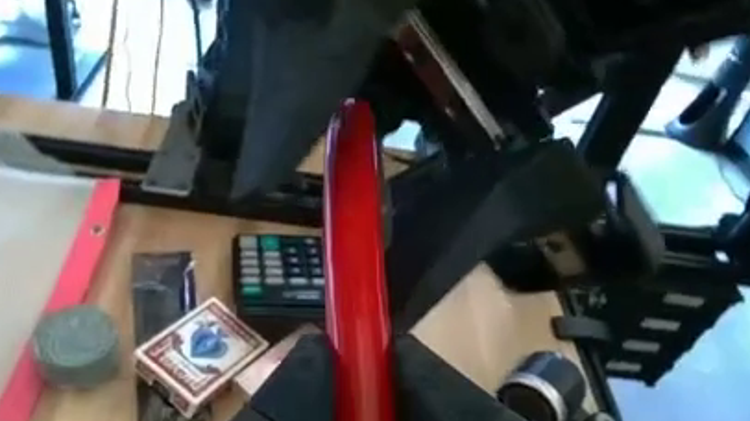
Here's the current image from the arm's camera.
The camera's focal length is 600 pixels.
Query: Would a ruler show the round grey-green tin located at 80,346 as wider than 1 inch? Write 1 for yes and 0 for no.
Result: 1
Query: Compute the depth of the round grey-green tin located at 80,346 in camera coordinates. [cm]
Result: 46.2 centimeters
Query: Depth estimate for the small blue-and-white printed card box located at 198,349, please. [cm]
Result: 49.1 centimeters
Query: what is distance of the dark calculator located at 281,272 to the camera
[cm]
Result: 56.0 centimeters
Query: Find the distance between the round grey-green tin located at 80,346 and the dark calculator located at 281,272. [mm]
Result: 190 millimeters
